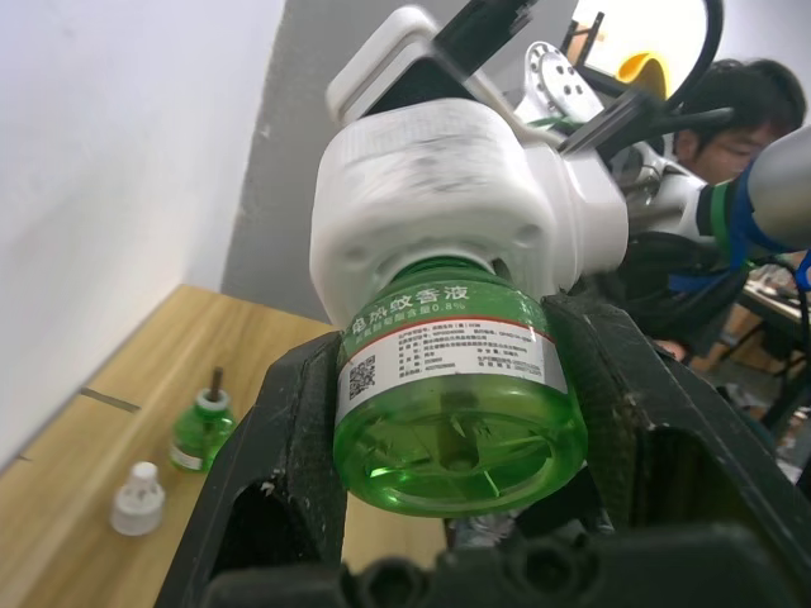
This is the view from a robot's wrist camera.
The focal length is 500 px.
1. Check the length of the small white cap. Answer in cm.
4.3 centimetres.
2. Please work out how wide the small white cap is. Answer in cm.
2.7 centimetres.
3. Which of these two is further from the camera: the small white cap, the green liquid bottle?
The small white cap.
